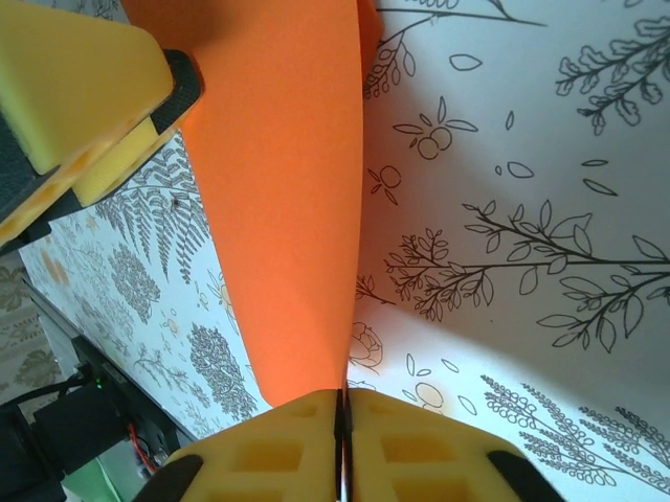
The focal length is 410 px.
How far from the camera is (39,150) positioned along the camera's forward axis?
0.081 metres

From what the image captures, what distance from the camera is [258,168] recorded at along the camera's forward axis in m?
0.128

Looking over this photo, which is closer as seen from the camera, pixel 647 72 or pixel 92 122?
pixel 647 72

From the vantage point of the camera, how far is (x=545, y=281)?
0.276ft

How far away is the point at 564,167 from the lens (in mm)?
74

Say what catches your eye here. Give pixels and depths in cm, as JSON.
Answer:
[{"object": "sheet", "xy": [284, 209], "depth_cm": 12.6}]

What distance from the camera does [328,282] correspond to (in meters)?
0.124

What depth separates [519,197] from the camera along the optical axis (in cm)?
8.2

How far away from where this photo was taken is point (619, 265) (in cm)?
7.4

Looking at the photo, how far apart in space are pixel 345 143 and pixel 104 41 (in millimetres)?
59

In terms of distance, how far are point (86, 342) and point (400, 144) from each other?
0.445 m

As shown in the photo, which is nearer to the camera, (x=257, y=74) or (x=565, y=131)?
(x=565, y=131)

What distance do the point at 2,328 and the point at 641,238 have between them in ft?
2.411

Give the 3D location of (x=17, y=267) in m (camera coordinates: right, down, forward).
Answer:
(-0.448, 0.023, 0.564)

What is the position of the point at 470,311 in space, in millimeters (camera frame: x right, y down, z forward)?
(32, 15, 99)

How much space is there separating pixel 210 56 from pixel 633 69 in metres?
0.109

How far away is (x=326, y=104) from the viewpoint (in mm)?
101
